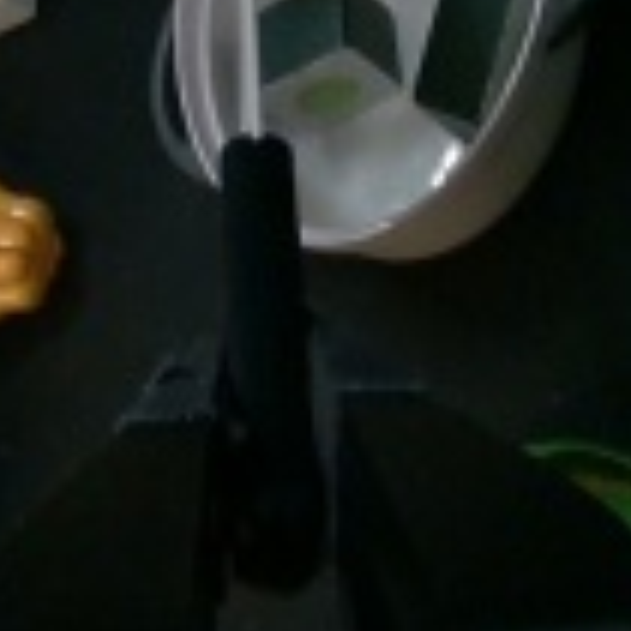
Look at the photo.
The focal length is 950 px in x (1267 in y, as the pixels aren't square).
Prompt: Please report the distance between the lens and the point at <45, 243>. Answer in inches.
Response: 14.2 inches.

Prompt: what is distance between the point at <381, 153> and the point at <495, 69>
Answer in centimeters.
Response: 5.2 centimeters.

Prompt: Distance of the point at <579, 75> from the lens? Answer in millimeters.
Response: 266 millimeters.

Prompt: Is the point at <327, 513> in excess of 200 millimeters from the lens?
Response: No.

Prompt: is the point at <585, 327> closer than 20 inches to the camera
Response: Yes.

